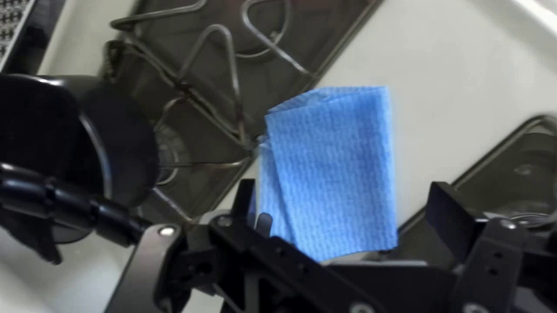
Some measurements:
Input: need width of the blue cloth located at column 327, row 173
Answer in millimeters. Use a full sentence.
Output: Measured across, the blue cloth located at column 327, row 173 comes to 142 millimeters.
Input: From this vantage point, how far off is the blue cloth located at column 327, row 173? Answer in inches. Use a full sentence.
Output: The depth of the blue cloth located at column 327, row 173 is 13.6 inches.
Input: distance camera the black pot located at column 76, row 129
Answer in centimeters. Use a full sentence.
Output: The z-distance from the camera to the black pot located at column 76, row 129 is 25.1 centimeters.
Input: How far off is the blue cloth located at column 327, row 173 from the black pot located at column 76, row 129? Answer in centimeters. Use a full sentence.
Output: The estimated distance from the blue cloth located at column 327, row 173 to the black pot located at column 76, row 129 is 23.4 centimeters.
